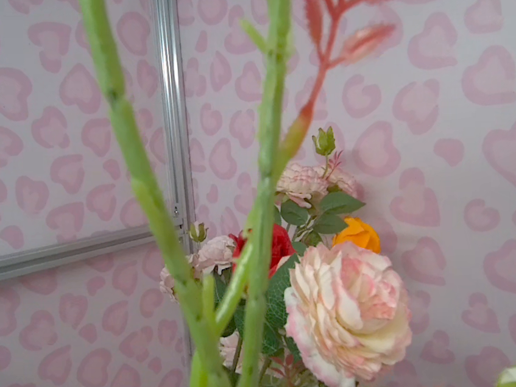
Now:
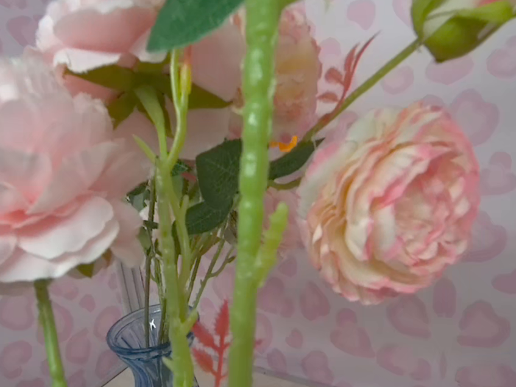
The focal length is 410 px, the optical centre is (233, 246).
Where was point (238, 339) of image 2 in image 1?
moved
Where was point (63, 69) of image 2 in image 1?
moved
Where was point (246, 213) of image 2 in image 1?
moved
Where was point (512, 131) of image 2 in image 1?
out of view
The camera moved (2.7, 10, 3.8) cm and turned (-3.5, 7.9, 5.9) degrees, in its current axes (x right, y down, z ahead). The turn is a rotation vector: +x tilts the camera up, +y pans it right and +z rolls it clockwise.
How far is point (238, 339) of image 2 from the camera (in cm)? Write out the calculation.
Same point in image 1: it moved, so can't triangulate
Estimated depth: about 7.4 cm
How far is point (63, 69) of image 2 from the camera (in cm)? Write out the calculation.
Same point in image 1: it moved, so can't triangulate
Estimated depth: about 13.3 cm
